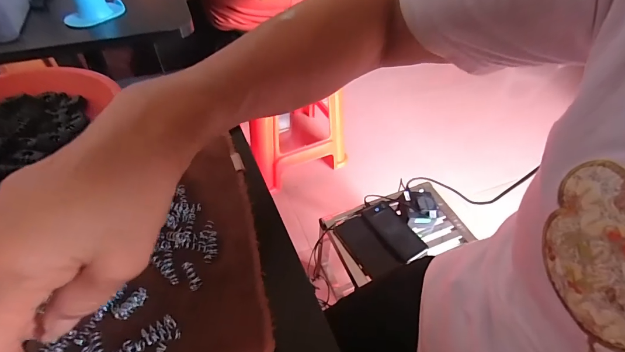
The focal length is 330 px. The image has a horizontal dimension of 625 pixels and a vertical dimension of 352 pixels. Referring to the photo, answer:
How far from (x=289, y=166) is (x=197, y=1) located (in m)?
0.579

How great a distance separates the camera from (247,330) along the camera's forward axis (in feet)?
0.661

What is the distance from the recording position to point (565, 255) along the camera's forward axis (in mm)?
197

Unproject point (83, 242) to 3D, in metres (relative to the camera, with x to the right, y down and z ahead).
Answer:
(-0.101, 0.029, 0.146)

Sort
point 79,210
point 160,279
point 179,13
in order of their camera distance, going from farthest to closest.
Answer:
point 179,13 > point 160,279 > point 79,210

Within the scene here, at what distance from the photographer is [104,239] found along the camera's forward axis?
152 millimetres

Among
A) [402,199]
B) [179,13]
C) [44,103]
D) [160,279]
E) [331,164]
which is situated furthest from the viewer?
[331,164]

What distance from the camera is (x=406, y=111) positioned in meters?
1.082

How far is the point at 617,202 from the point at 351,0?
21.3 cm

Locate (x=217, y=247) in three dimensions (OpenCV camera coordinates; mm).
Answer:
(-68, 51, 237)

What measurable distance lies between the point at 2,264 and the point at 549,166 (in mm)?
287

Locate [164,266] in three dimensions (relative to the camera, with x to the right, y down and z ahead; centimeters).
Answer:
(-10.1, 6.2, 22.6)

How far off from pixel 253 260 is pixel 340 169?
42.79 inches

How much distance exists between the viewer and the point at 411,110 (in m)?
1.075

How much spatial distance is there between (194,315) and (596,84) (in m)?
0.272

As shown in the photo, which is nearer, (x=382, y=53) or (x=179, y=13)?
(x=382, y=53)

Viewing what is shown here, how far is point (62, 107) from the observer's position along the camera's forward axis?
33.3 cm

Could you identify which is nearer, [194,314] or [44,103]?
[194,314]

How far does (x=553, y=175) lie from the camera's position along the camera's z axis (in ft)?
0.683

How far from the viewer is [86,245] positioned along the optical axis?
0.480 ft

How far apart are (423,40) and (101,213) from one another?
245 mm

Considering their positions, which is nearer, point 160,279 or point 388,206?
point 160,279

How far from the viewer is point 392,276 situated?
18.03 inches
